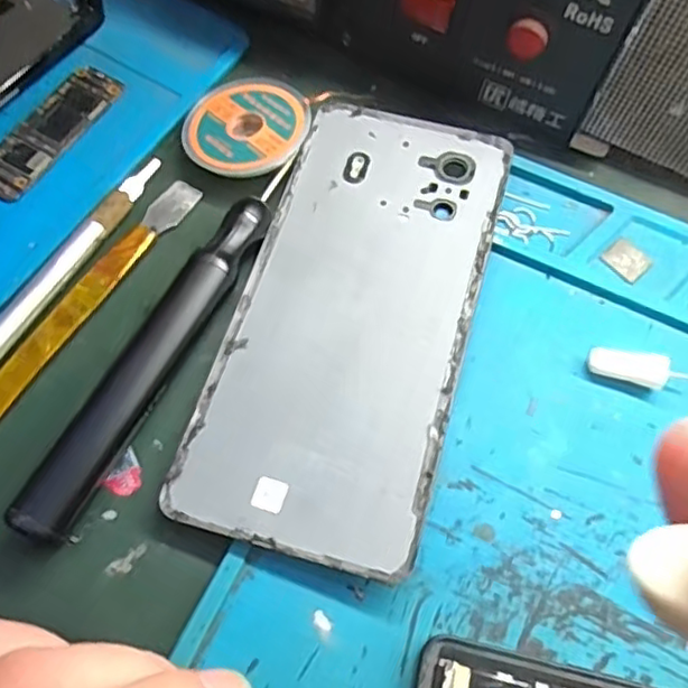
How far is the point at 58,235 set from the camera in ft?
0.775

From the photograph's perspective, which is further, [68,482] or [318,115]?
[318,115]

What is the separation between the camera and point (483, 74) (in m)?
0.251

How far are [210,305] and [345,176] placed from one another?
69 mm

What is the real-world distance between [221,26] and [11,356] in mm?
153

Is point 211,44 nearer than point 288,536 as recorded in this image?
No

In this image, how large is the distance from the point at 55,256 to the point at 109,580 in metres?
0.105

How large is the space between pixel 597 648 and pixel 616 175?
0.168 m

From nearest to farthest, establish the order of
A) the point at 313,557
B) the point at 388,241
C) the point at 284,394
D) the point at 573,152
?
1. the point at 313,557
2. the point at 284,394
3. the point at 388,241
4. the point at 573,152

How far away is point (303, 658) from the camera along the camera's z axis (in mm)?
187

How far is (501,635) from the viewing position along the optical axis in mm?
193

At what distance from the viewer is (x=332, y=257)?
0.770 ft

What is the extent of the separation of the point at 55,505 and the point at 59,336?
5.8 cm

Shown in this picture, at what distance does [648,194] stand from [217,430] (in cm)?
18.2

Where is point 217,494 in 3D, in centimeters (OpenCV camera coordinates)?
(-3.6, 4.3, 20.0)

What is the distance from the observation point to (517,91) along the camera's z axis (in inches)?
9.83

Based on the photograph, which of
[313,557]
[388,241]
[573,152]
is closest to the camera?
[313,557]

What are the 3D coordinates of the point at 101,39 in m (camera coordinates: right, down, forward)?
(-0.094, -0.118, 0.272)

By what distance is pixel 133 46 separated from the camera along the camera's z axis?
272mm

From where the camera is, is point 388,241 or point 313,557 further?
point 388,241

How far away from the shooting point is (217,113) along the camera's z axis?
25.5 cm

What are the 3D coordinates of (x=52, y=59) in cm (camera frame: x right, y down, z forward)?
(-10.9, -10.6, 26.4)

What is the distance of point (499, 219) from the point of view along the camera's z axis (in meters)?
0.249
